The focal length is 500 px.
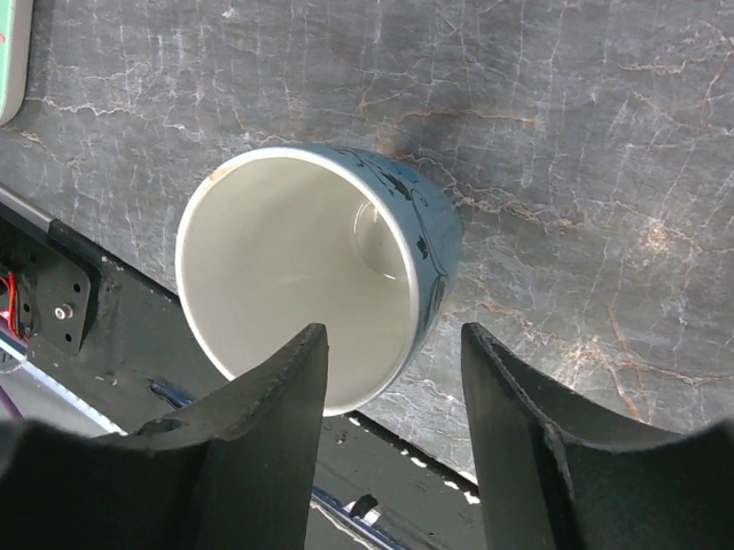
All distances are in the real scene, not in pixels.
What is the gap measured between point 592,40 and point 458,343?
142 mm

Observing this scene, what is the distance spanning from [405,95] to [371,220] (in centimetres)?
6.0

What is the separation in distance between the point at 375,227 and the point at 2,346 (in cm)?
32.7

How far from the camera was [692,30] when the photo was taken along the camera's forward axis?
17.2 cm

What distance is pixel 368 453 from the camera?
0.277 m

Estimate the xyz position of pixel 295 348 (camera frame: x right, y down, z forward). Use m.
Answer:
(-0.017, 0.018, 0.121)

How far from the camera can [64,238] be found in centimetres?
33.2

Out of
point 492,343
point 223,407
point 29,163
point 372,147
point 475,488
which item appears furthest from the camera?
point 29,163

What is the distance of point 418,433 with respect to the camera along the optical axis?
26.2cm

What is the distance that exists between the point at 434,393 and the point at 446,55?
0.160 m

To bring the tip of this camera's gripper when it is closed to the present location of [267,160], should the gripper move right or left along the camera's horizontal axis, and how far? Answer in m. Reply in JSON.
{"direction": "left", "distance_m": 0.036}

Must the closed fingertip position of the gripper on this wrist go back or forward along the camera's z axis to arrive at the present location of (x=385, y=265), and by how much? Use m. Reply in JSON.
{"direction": "forward", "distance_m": 0.096}

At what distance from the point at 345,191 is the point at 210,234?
8.8 centimetres

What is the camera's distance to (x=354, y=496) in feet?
0.946

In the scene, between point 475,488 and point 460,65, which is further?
point 475,488

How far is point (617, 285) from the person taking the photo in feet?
0.667

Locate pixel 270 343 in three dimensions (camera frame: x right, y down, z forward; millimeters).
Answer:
(-33, 24, 174)

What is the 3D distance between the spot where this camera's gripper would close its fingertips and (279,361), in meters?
0.048

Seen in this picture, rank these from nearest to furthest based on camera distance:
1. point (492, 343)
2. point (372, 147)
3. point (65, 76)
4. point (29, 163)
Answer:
1. point (492, 343)
2. point (372, 147)
3. point (65, 76)
4. point (29, 163)

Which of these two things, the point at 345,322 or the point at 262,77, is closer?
the point at 345,322

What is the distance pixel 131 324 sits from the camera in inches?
12.86

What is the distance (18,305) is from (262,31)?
25.8cm

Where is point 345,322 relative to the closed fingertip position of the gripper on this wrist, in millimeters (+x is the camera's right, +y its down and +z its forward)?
(-17, 2, 53)

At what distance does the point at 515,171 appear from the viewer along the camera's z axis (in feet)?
0.686

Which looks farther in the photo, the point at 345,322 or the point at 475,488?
the point at 475,488

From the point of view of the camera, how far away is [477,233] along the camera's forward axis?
222 mm

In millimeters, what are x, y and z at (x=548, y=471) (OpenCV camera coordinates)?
(24, 26, 63)
